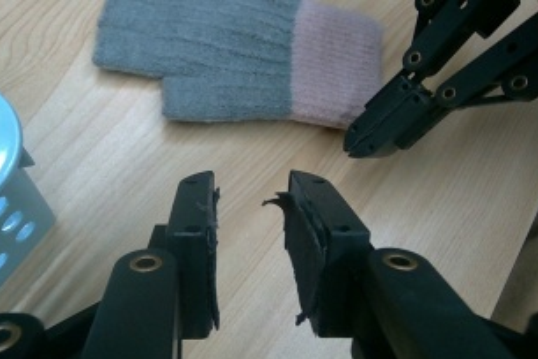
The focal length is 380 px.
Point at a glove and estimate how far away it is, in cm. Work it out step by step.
Pixel: (259, 58)
Edges: (94, 53), (378, 66)
Size in the image = sqrt((378 - 94)**2 + (66 - 53)**2) = 284 px
Real size ~ 15.5 cm
Distance from the camera = focal length * real size / size in the image = 380 * 15.5 / 284 = 20.7 cm
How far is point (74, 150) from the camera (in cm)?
18.4
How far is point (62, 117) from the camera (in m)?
0.189
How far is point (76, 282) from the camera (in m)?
0.166
